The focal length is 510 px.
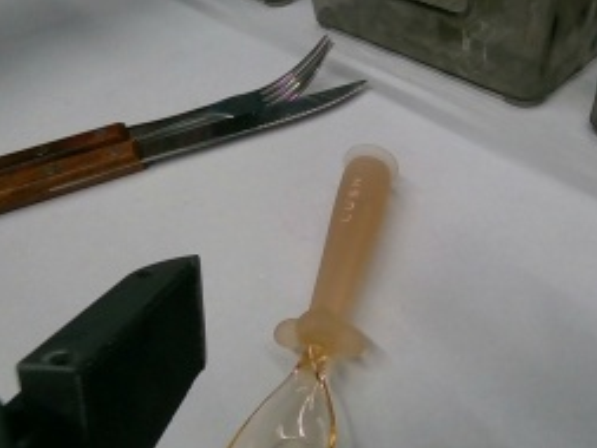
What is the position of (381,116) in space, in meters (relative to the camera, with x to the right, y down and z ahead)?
(0.037, -0.048, 0.229)

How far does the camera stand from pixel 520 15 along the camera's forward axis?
191 millimetres

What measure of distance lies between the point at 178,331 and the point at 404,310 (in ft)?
0.296

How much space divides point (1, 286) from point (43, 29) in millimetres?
240

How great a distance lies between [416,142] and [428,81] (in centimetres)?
4.6

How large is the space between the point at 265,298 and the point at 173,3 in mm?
273

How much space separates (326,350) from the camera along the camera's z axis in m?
0.148

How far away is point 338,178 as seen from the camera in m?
0.206

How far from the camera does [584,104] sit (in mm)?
206

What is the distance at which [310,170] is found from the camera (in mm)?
213

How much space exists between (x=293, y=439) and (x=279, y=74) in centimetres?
19.2

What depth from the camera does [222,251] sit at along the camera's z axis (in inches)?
7.55

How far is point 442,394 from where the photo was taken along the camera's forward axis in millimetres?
135

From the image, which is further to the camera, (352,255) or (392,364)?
(352,255)

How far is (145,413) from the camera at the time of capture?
0.247 feet

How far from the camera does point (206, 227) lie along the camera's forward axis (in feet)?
0.665

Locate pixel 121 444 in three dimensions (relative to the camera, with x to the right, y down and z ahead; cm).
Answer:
(-2.3, 2.9, 6.9)

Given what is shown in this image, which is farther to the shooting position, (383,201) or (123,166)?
(123,166)

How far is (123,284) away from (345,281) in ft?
0.293

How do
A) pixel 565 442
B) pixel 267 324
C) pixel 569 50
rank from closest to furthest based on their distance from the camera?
pixel 565 442
pixel 267 324
pixel 569 50

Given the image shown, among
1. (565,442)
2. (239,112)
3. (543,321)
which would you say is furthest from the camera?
(239,112)

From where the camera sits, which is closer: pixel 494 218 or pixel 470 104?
pixel 494 218

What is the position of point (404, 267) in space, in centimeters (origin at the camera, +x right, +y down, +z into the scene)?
(3.6, 1.5, 16.9)
